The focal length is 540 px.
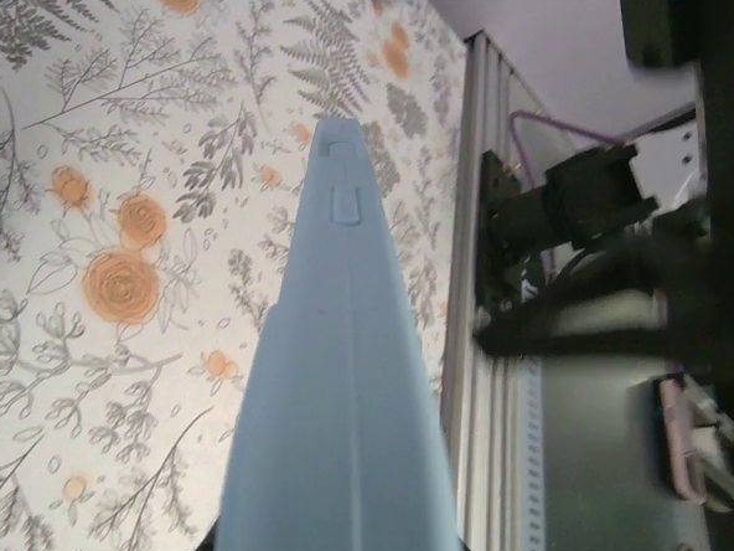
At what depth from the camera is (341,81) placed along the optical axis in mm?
459

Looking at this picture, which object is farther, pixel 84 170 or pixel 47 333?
pixel 84 170

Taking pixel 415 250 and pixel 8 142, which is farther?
pixel 415 250

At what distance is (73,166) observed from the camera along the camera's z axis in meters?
0.260

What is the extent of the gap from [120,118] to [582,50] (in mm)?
655

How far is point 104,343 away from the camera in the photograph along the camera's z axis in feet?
0.813

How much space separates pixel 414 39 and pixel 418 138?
133mm

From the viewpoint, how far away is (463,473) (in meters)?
0.424

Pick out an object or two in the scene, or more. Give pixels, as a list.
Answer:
- light blue phone case [337,391]

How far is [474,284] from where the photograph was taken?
20.24 inches

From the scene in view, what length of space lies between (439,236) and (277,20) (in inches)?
9.12

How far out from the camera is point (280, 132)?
383mm

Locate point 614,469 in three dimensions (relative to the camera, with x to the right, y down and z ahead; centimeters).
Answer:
(28.0, 22.1, 63.3)

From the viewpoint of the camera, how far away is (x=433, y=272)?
0.481 metres

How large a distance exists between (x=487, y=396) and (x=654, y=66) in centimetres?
36.7

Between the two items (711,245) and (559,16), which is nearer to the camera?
(711,245)

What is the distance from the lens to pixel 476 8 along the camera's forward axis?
0.700 metres

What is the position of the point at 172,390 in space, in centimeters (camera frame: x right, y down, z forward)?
(-10.0, 5.9, 26.7)
